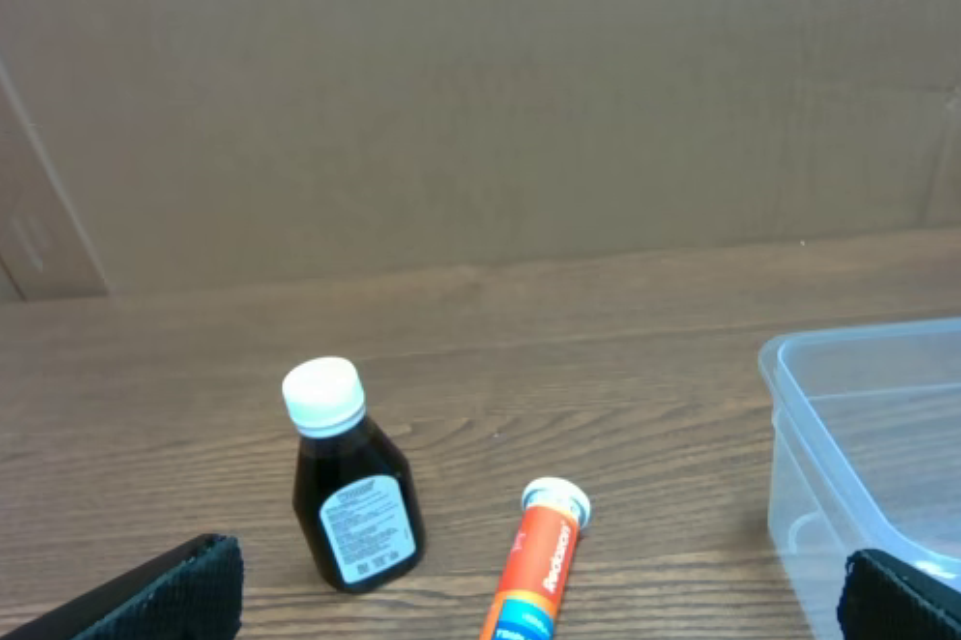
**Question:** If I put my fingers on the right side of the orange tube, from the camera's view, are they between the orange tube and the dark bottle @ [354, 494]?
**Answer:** no

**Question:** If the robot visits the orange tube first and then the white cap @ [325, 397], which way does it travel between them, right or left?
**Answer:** left

